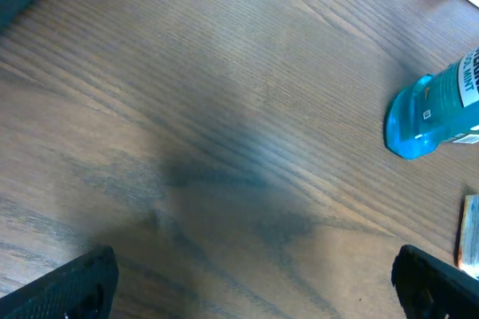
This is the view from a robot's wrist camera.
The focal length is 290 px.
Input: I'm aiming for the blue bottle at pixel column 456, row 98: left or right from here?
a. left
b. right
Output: b. right
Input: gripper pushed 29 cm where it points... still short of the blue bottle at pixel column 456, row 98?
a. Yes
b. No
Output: b. No
